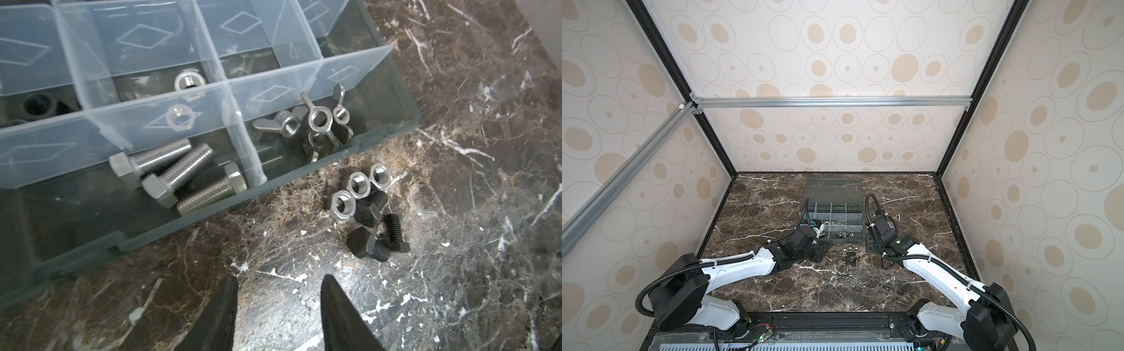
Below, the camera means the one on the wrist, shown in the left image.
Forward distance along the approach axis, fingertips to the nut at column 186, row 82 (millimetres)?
118 millimetres.
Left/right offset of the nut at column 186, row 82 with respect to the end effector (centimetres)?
7.5 centimetres to the left.
